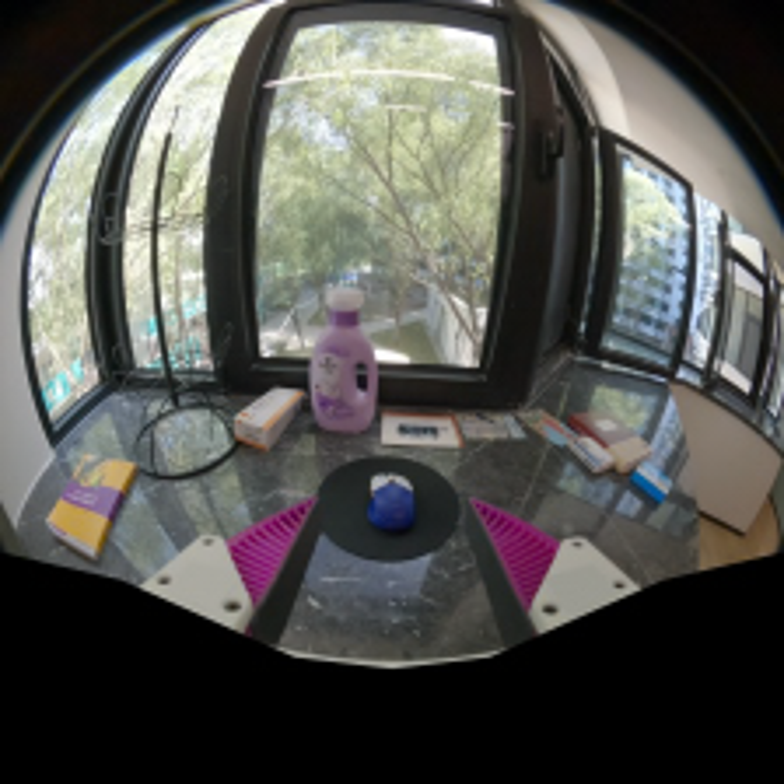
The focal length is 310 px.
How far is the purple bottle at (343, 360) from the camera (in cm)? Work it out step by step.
True size ≈ 10.7 cm
Edge pixels: (313, 360), (372, 360)
Size in the image = 372 - 313 = 59 px
Depth = focal length · true size / size in the image = 310 · 10.7 / 59 = 56.2 cm
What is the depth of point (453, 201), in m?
0.552
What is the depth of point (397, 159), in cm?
50.1
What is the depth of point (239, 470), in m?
0.467
